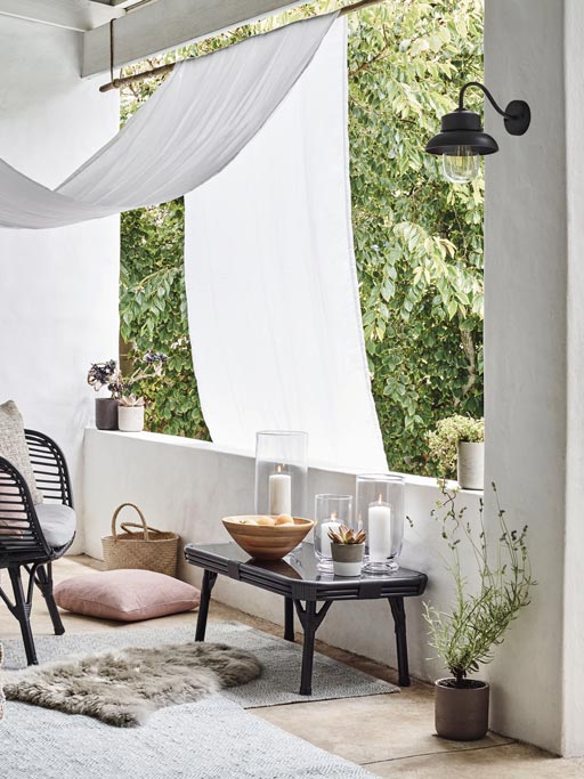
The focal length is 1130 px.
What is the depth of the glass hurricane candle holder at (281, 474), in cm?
401.2
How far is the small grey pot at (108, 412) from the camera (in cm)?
578.1
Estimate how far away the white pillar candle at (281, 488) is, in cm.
396.5
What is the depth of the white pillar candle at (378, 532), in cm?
358.6
